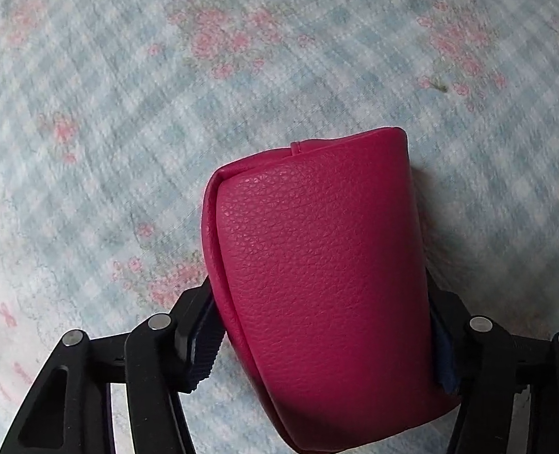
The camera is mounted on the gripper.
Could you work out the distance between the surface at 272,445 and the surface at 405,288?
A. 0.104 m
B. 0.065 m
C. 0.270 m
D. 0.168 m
A. 0.104 m
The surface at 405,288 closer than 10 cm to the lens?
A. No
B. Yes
B. Yes
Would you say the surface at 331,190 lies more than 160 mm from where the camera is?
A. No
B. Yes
A. No
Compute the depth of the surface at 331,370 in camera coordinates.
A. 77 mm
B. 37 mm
A. 77 mm
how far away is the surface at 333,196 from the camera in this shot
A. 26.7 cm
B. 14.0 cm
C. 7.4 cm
C. 7.4 cm
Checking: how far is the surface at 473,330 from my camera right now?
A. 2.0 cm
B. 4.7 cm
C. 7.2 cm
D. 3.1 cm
C. 7.2 cm
